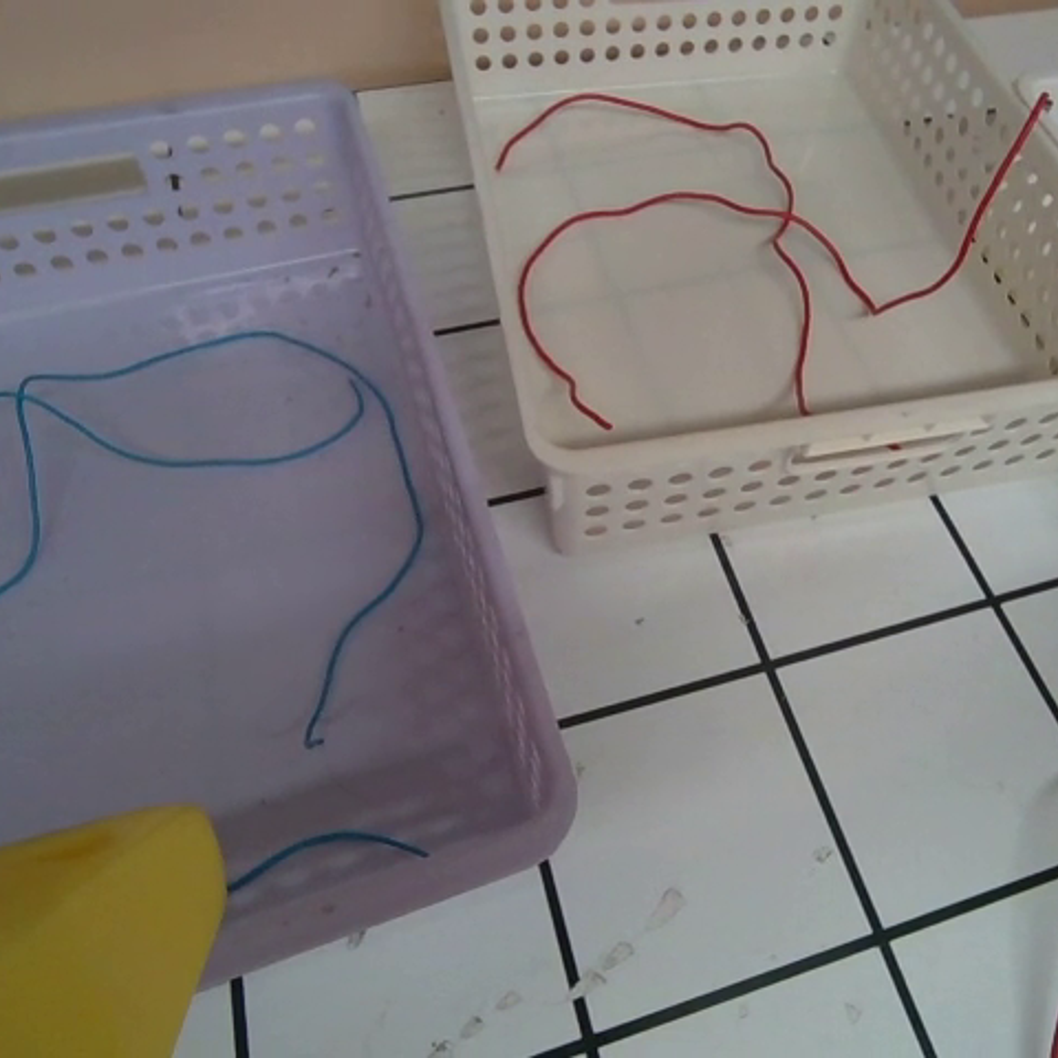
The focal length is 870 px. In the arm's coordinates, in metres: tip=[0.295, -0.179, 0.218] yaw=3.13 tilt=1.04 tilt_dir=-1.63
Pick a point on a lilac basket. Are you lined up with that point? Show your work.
Lilac basket: pixel (148, 673)
Spot straight below the gripper: (587, 1010)
Offset right in the image ≈ -0.162 m
Offset up in the image ≈ 0.105 m
Image right, in the arm's axes = (cos(yaw), sin(yaw)) = (cos(3.13), sin(3.13)) = (-1.000, 0.012)
Image up, in the arm's axes = (-sin(yaw), cos(yaw)) = (-0.012, -1.000)
Move = offset right * image right + offset up * image up = -0.162 * (-1.000, 0.012) + 0.105 * (-0.012, -1.000) = (0.161, -0.107) m
New position = tip + move = (0.295, -0.179) + (0.161, -0.107) = (0.456, -0.286) m
Length of the move = sqrt(0.161^2 + (-0.107)^2) = 0.193 m
Lined up (within 0.02 m)? 0.193 >= 0.02, so no
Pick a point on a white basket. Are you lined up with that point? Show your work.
White basket: pixel (977, 347)
Spot straight below the gripper: (587, 1010)
Offset right in the image ≈ 0.180 m
Offset up in the image ≈ 0.283 m
Image right, in the arm's axes = (cos(yaw), sin(yaw)) = (cos(3.13), sin(3.13)) = (-1.000, 0.012)
Image up, in the arm's axes = (-sin(yaw), cos(yaw)) = (-0.012, -1.000)
Move = offset right * image right + offset up * image up = 0.180 * (-1.000, 0.012) + 0.283 * (-0.012, -1.000) = (-0.183, -0.281) m
New position = tip + move = (0.295, -0.179) + (-0.183, -0.281) = (0.112, -0.460) m
Length of the move = sqrt((-0.183)^2 + (-0.281)^2) = 0.335 m
Lined up (within 0.02 m)? 0.335 >= 0.02, so no
